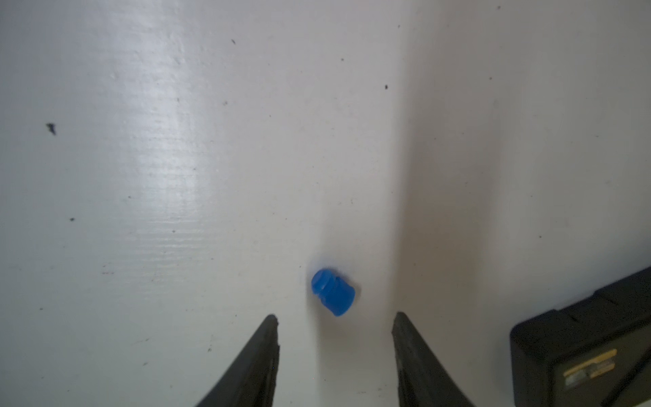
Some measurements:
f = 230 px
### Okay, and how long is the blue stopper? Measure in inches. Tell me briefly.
I'd guess 1.0 inches.

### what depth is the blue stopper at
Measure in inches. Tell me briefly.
The blue stopper sits about 4.8 inches away.

